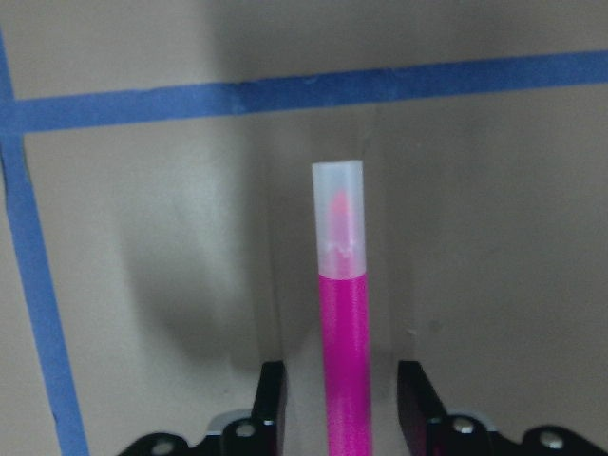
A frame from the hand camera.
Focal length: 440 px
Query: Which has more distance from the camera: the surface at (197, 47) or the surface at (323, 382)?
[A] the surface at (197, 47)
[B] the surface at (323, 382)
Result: [B] the surface at (323, 382)
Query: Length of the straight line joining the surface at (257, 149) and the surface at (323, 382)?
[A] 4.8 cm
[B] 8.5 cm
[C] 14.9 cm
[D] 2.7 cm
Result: [B] 8.5 cm
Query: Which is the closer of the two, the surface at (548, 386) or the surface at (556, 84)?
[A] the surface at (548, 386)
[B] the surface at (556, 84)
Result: [B] the surface at (556, 84)
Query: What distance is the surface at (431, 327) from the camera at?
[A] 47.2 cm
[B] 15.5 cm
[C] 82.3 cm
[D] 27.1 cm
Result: [B] 15.5 cm
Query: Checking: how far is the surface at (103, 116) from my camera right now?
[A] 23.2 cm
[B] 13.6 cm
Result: [B] 13.6 cm
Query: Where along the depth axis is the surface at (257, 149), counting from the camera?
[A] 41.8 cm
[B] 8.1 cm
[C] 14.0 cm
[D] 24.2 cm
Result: [C] 14.0 cm
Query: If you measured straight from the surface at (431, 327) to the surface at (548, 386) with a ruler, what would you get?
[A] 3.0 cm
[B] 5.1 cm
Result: [B] 5.1 cm
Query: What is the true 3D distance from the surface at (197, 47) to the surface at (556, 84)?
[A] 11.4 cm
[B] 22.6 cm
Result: [A] 11.4 cm
